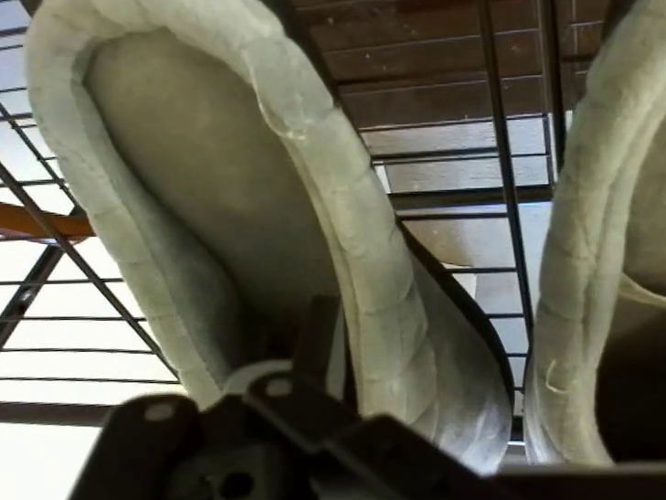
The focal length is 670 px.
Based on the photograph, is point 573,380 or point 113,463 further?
point 573,380

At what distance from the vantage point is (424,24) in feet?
1.728

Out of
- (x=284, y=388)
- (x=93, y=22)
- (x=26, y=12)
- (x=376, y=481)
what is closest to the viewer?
(x=376, y=481)

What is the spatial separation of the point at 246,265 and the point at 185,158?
4.6cm

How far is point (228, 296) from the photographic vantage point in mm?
234

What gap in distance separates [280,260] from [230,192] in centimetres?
3.1

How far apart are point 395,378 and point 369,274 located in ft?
0.110

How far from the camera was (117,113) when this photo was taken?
0.610 ft

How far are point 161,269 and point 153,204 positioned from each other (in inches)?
0.78

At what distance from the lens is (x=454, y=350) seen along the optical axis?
23.1cm

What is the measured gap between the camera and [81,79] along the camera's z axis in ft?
0.583

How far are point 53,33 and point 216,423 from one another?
104mm

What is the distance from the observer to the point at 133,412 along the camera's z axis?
0.113 metres

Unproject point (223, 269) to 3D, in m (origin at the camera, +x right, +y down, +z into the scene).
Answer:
(-0.036, 0.006, 0.230)

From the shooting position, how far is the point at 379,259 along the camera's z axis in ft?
0.598

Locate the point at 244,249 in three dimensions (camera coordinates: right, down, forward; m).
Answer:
(-0.028, 0.000, 0.220)

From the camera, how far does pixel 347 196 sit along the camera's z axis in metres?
0.171

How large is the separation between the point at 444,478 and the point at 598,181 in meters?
0.090

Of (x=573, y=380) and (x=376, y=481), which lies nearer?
(x=376, y=481)

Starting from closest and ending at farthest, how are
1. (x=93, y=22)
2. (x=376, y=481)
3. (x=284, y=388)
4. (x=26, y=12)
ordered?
(x=376, y=481), (x=284, y=388), (x=93, y=22), (x=26, y=12)

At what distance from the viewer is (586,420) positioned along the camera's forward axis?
19.1 centimetres

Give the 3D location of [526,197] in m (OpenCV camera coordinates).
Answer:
(0.132, -0.036, 0.446)

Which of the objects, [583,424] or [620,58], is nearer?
[620,58]
